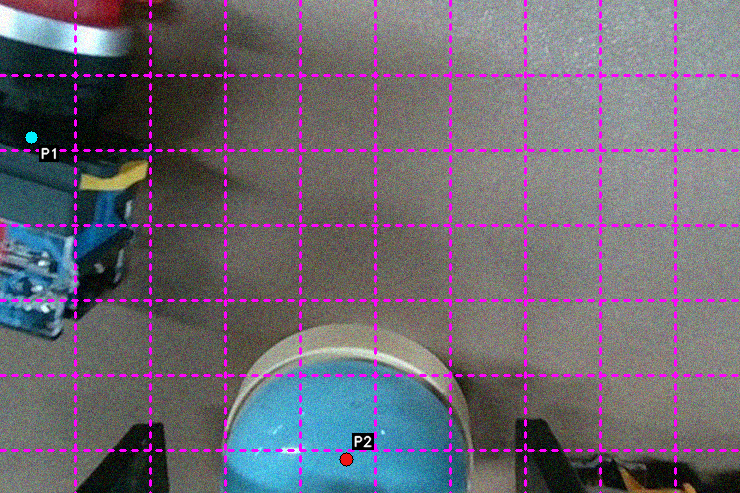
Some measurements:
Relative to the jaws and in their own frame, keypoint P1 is 5.8 cm left, 8.0 cm up and 3.8 cm back.
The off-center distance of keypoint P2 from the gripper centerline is 0.3 cm right.
